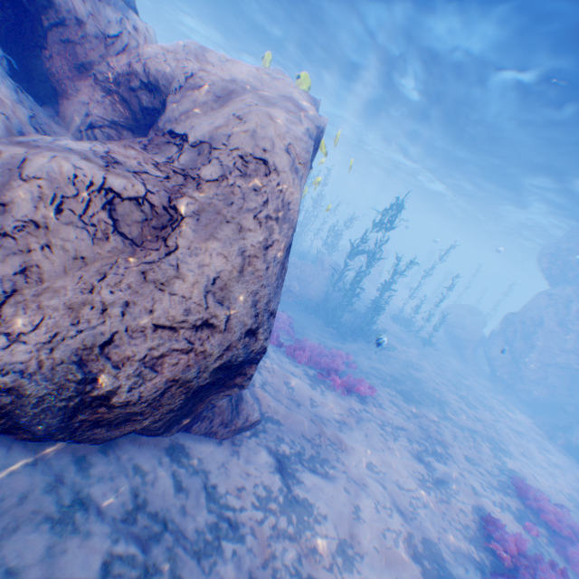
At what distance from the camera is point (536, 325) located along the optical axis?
2058 centimetres

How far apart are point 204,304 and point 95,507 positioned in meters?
2.45

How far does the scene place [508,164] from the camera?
1819 centimetres

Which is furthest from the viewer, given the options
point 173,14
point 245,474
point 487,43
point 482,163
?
point 173,14

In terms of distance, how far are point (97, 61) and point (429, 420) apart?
14376 millimetres

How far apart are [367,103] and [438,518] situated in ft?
78.7

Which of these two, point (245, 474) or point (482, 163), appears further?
point (482, 163)

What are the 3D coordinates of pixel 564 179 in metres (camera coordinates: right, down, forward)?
(15.49, -6.18, 16.28)

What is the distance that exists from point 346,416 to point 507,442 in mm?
10175

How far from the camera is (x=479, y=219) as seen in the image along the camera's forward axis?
3572 cm

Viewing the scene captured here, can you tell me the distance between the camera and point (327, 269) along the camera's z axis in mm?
22297

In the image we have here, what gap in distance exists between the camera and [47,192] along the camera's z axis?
3.12 metres

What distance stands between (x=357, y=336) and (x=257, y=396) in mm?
11777

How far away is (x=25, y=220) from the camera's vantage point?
305cm

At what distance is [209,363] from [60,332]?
1556 mm

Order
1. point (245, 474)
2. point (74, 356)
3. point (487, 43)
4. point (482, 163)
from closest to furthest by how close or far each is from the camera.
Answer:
1. point (74, 356)
2. point (245, 474)
3. point (487, 43)
4. point (482, 163)

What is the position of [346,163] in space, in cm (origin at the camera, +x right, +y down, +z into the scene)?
(970, -2166, 4969)

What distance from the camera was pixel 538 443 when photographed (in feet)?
50.9

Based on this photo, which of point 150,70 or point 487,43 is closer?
point 150,70

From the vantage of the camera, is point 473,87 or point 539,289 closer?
point 473,87

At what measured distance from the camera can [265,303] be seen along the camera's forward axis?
391cm

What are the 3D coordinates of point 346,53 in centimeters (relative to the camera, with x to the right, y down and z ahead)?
(325, -1333, 1638)

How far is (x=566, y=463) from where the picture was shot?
15.0 m
